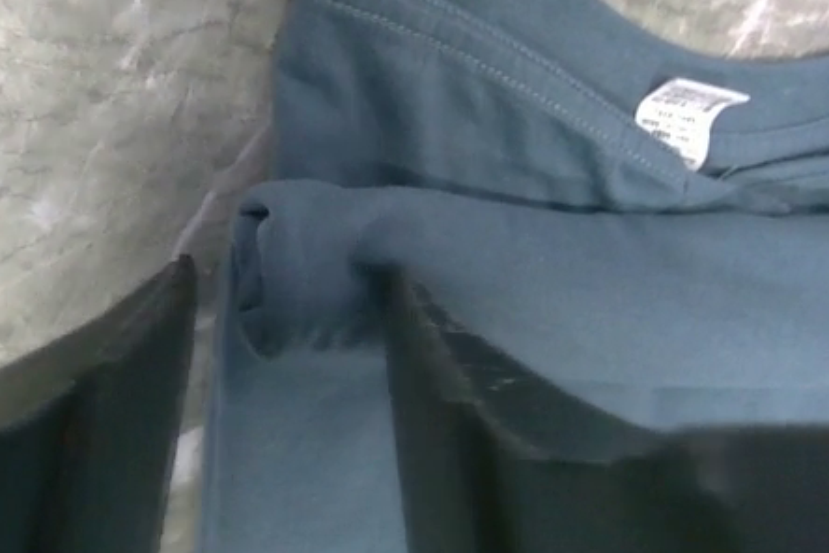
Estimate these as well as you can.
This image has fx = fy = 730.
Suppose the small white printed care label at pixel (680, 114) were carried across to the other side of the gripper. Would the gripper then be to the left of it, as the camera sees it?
no

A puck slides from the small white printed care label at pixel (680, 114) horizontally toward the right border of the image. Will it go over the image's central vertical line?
no

